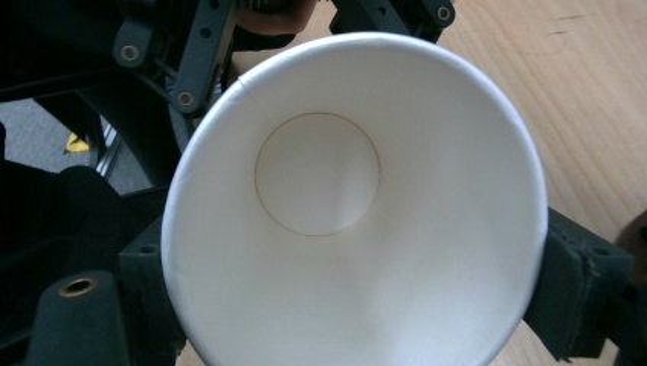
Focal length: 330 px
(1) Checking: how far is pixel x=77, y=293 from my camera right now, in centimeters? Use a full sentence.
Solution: Relative to the camera, pixel x=77, y=293 sits at a depth of 5.7 cm.
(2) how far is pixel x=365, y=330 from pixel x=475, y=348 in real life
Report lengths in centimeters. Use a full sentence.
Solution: The distance of pixel x=475, y=348 from pixel x=365, y=330 is about 2.5 cm.
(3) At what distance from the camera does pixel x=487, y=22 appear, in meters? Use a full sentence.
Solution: Pixel x=487, y=22 has a depth from the camera of 0.311 m.
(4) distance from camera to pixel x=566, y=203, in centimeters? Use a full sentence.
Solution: Pixel x=566, y=203 has a depth from the camera of 19.5 cm.
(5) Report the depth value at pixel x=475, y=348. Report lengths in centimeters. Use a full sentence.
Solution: The z-distance from the camera to pixel x=475, y=348 is 7.2 cm.
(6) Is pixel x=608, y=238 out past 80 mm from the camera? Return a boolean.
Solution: True
